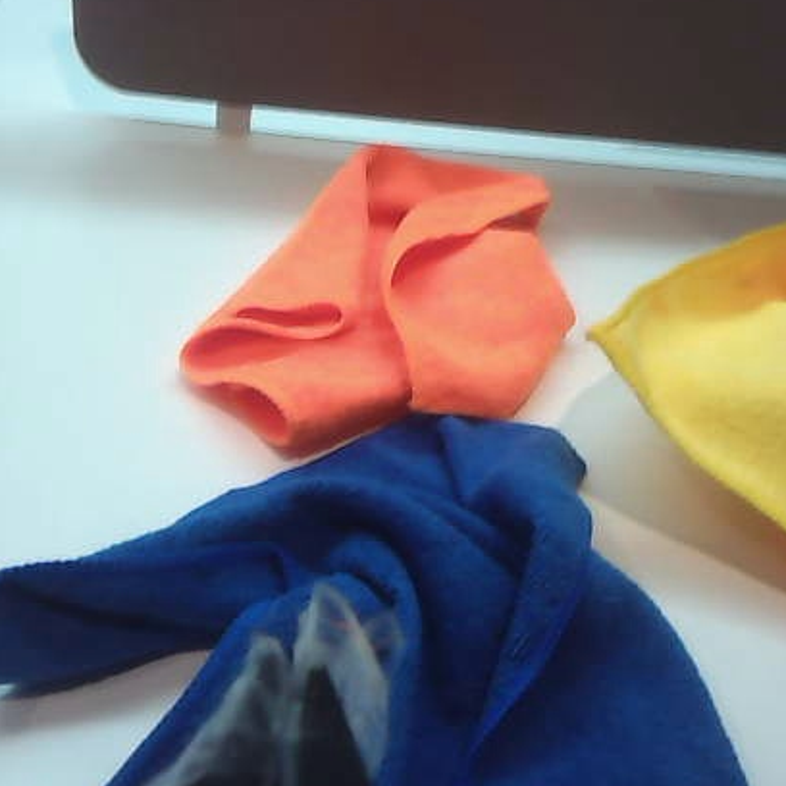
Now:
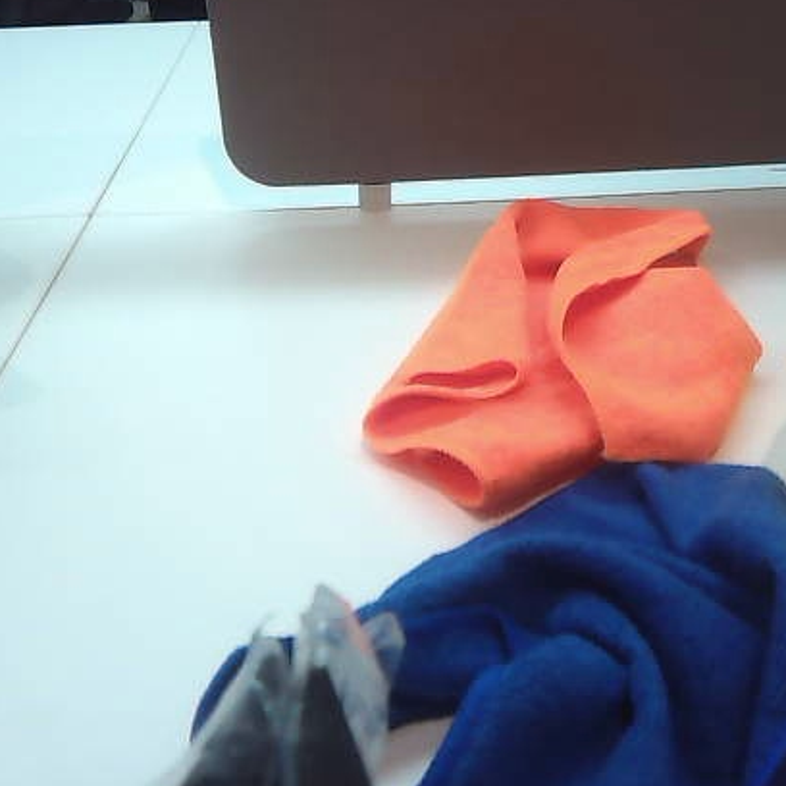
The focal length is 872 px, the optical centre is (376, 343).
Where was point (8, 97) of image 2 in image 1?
out of view
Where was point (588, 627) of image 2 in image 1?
[362, 568]
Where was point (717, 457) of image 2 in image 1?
[517, 416]
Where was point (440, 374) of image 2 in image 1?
[267, 311]
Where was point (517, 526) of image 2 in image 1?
[317, 467]
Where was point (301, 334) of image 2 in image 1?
[133, 253]
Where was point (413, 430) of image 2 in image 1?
[231, 364]
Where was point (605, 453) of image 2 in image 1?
[413, 403]
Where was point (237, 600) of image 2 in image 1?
[21, 520]
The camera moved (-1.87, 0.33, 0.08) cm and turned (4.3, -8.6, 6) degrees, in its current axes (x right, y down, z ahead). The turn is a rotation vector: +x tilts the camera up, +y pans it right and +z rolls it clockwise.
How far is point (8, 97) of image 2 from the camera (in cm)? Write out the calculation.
Same point in image 1: out of view, so can't triangulate
Depth by eye ≈ 89.4 cm
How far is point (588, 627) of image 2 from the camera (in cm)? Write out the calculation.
Same point in image 1: (362, 568)
Lens distortion: small
Without the rotation = (362, 568) rotated by (-4.3, 8.6, -6) degrees = (523, 636)
Parallax in x = 523 - 588 = -65 px
Pixels from centre = 523 - 376 = 147 px
Depth = (focal length * move right - pixels from centre * move ahead) / parallax = (872 * (-1.87) - 147 * 0.08) / (-65) = (-1630.64 - 11.76) / (-65) = -1642.4 / (-65) = 25.3 cm
